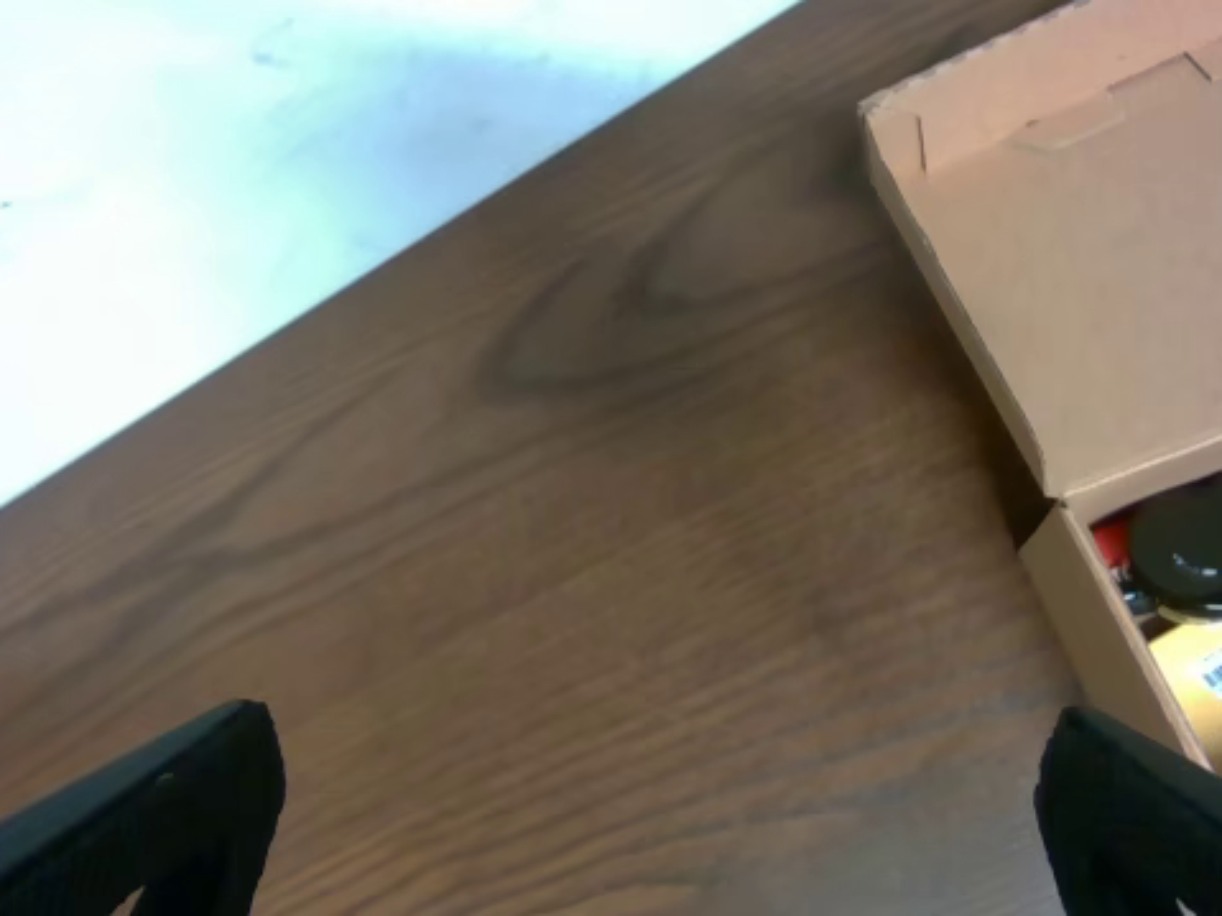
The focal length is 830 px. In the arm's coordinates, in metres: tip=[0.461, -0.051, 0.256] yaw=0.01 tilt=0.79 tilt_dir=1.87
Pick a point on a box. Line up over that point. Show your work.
Box: pixel (1169, 172)
Spot straight below the gripper: (824, 723)
Gap right in the image: about 0.128 m
Gap up in the image: about 0.174 m
Image right, in the arm's axes = (cos(yaw), sin(yaw)) = (cos(0.01), sin(0.01)) = (1.000, 0.010)
Image up, in the arm's axes = (-sin(yaw), cos(yaw)) = (-0.010, 1.000)
Move = gap right * image right + gap up * image up = 0.128 * (1.000, 0.010) + 0.174 * (-0.010, 1.000) = (0.126, 0.175) m
New position = tip + move = (0.461, -0.051) + (0.126, 0.175) = (0.587, 0.124) m
Distance to move = sqrt(0.126^2 + 0.175^2) = 0.216 m
Lined up already (within 0.02 m)? 0.216 >= 0.02, so no
